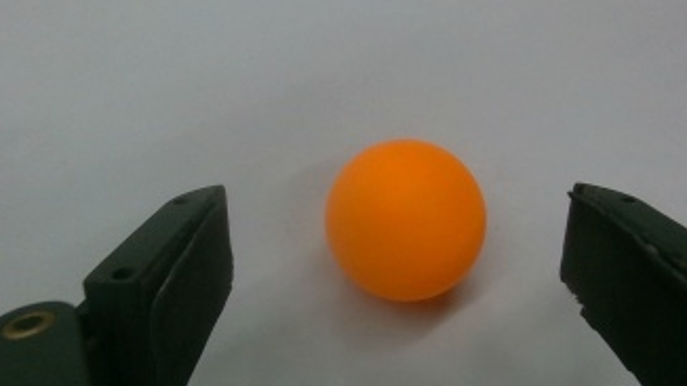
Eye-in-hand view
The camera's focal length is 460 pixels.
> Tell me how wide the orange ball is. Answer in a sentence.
The span of the orange ball from edge to edge is 0.037 m.
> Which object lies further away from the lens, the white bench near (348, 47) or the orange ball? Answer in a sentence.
From the camera's viewpoint, the farther of the white bench and the orange ball is the white bench.
